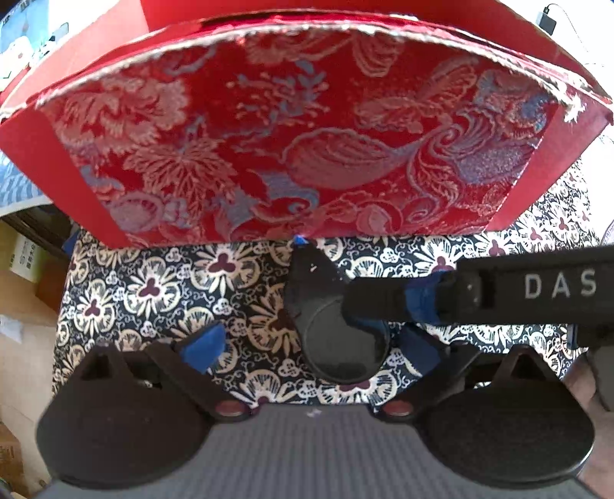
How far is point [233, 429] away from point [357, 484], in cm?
2.9 centimetres

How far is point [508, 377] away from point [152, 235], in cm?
17.4 centimetres

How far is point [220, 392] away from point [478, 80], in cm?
11.5 centimetres

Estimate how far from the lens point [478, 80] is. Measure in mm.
63 millimetres

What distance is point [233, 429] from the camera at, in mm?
52 millimetres

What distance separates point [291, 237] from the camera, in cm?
15.7 centimetres

